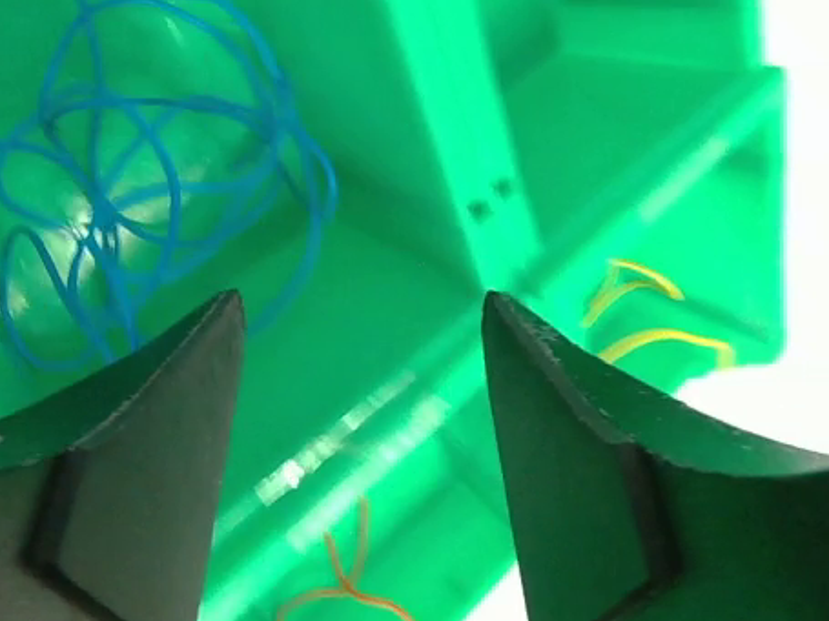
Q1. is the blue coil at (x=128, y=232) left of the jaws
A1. yep

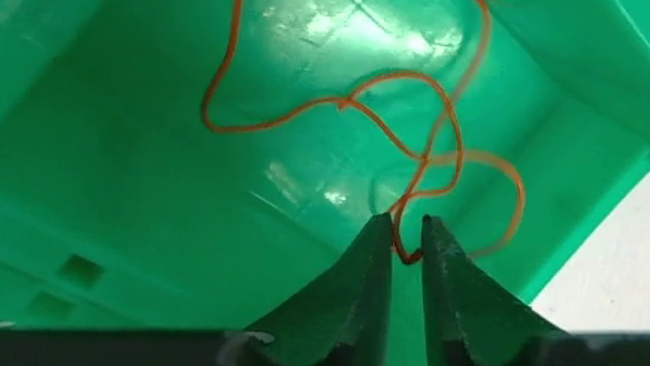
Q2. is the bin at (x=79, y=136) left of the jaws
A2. yep

